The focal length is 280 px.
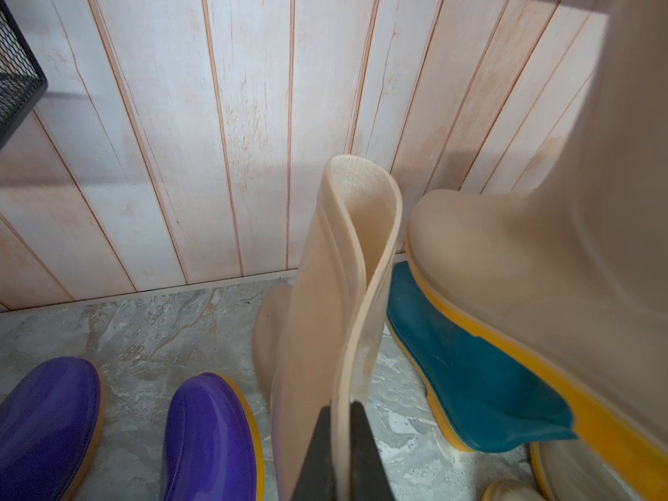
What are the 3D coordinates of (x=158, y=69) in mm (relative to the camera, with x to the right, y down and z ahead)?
(-145, -140, 239)

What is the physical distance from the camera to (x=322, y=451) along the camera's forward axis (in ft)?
0.226

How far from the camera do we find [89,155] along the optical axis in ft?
0.883

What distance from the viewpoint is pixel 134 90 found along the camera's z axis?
0.802 feet

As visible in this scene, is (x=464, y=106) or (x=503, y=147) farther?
(x=503, y=147)

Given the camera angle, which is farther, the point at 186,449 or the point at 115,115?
the point at 115,115

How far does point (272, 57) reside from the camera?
25.4 centimetres

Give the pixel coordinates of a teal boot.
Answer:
[481, 378]

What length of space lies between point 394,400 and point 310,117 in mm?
319

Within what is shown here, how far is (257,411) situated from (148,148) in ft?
0.914

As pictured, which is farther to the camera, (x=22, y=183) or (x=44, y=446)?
(x=22, y=183)

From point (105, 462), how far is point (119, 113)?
0.991ft

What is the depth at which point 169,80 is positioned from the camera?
246mm

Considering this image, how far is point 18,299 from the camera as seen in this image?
352 millimetres

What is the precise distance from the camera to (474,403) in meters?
0.275

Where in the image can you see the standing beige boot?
[337, 282]

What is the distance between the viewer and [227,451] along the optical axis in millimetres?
224

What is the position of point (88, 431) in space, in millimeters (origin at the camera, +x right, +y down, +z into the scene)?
(-224, 155, 259)

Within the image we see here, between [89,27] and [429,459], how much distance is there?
0.471 metres
